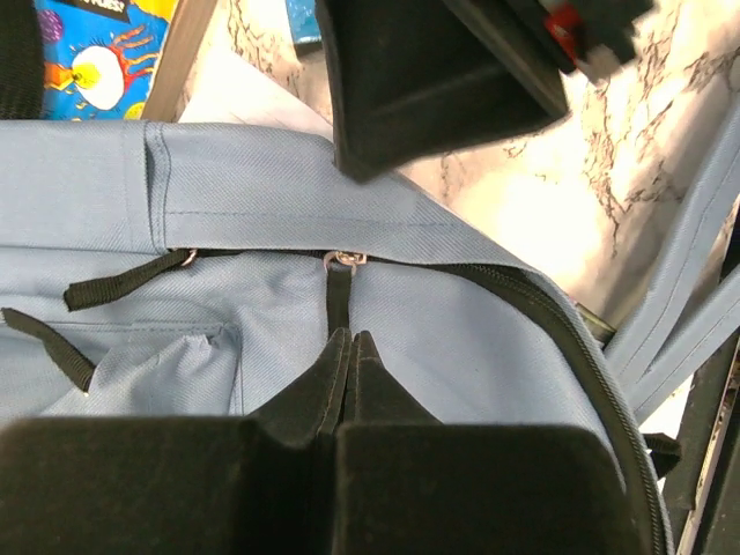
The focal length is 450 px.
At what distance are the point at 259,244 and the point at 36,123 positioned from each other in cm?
10.5

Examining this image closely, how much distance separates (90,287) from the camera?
0.572 feet

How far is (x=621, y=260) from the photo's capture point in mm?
246

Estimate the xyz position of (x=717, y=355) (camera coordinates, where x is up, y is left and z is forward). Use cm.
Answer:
(-4.3, -20.2, 26.3)

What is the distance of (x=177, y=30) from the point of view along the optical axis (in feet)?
0.67

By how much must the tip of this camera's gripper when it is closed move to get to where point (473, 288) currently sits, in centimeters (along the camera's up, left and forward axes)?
(1.7, -4.5, 2.7)

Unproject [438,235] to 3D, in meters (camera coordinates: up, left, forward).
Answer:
(0.017, -0.024, 0.165)

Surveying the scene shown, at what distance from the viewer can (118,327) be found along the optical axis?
188mm

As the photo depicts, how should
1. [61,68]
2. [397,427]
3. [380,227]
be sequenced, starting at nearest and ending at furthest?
[397,427], [380,227], [61,68]

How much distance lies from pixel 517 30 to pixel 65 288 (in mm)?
192

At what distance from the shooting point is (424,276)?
0.18 meters

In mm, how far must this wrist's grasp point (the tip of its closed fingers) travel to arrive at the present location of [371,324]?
41

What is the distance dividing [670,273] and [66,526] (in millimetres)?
240

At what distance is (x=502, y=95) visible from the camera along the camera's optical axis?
0.380 ft

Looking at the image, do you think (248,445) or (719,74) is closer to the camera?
(248,445)

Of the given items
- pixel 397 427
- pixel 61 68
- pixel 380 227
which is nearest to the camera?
pixel 397 427

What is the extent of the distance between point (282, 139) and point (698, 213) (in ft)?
0.63

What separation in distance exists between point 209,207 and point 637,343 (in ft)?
0.64

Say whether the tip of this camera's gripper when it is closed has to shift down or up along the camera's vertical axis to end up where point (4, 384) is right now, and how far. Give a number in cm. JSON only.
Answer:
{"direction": "down", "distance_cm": 2.5}

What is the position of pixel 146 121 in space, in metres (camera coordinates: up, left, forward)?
(0.064, 0.090, 0.178)

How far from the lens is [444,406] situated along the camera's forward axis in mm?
189

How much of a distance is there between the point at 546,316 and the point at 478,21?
108mm

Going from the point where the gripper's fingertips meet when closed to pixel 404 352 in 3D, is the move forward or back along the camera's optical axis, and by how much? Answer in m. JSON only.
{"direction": "forward", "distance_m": 0.041}

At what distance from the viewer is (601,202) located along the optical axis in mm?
240

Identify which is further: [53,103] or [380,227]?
[53,103]

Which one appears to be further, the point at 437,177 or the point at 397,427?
the point at 437,177

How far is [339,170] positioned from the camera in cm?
17.1
